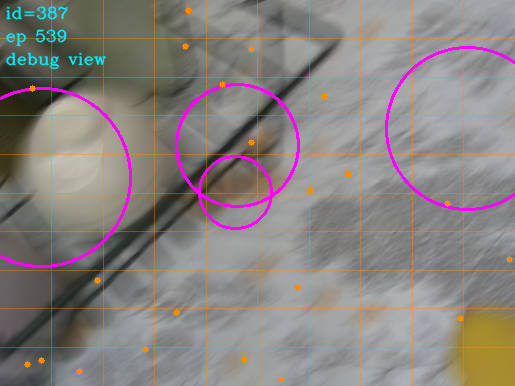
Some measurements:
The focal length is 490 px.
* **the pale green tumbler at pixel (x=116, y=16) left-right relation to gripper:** left
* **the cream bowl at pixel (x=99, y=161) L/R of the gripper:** left
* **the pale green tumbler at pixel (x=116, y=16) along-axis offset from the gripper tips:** 11.6in
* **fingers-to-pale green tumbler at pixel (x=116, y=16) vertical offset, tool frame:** 0.5in up
